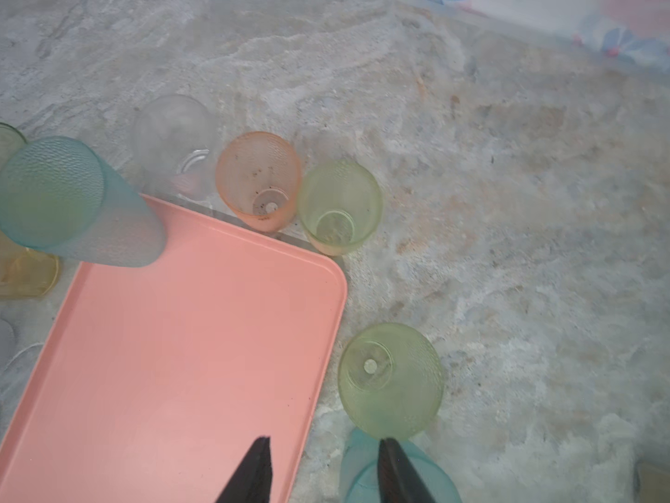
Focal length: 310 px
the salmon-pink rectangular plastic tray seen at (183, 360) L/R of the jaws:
Left.
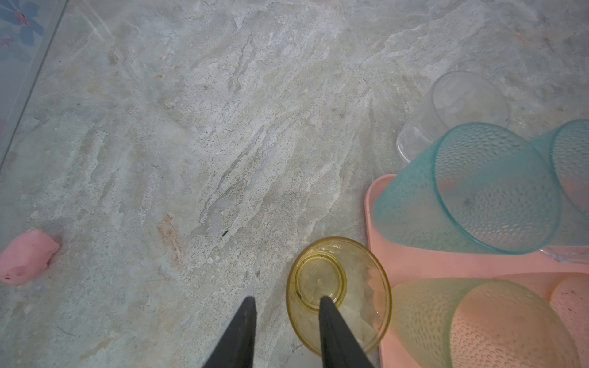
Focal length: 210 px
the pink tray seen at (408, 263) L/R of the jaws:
Right.
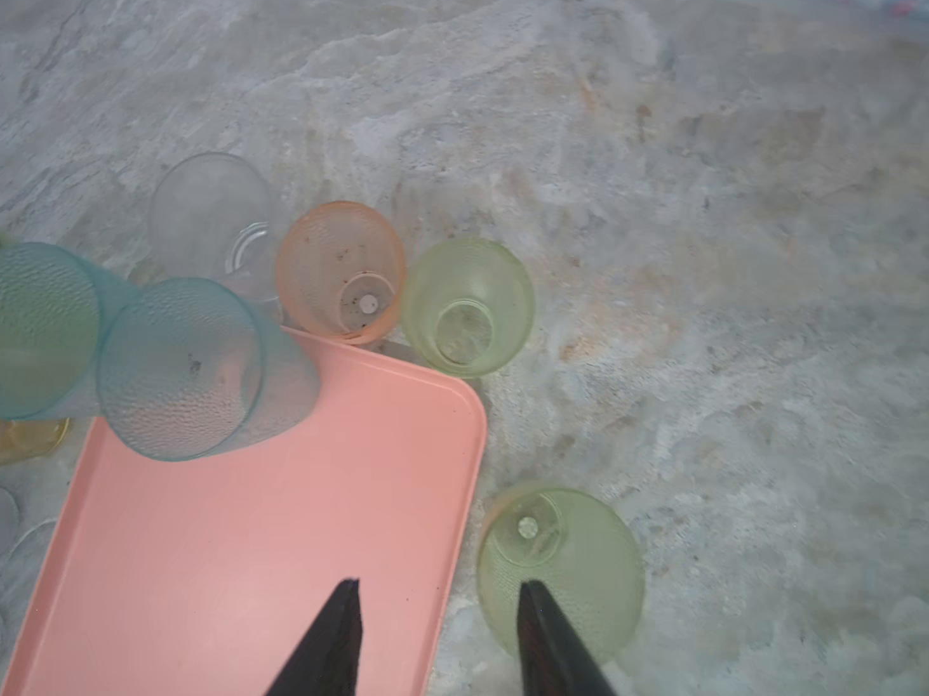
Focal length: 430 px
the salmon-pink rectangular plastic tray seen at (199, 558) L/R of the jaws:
Left.
